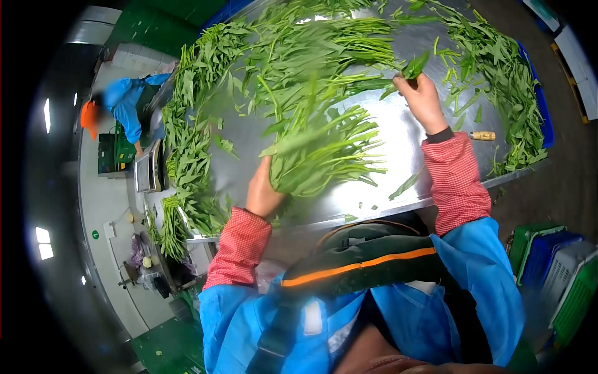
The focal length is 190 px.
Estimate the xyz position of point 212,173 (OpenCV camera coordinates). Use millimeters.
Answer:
(-485, -54, 761)

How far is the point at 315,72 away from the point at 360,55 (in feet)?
0.49

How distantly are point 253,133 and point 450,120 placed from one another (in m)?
0.65

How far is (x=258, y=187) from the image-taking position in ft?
1.27

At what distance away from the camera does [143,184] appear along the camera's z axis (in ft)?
2.90

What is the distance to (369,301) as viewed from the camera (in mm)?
189

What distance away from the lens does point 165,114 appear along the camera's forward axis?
80.9 centimetres

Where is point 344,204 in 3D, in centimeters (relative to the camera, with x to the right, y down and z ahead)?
(7.0, 5.5, 56.0)

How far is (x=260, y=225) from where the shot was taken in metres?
0.37

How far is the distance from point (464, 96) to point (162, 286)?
7.883 feet

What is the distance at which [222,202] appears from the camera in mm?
733

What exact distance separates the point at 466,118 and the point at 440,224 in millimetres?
338

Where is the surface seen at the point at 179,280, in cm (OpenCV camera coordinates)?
(-150.1, 101.1, 144.9)

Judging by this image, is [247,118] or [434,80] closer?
[434,80]

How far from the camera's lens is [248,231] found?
1.170 ft

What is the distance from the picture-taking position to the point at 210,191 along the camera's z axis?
0.77 metres

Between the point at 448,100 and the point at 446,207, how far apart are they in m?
0.34

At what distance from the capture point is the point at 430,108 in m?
0.26

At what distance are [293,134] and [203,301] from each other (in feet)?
1.26
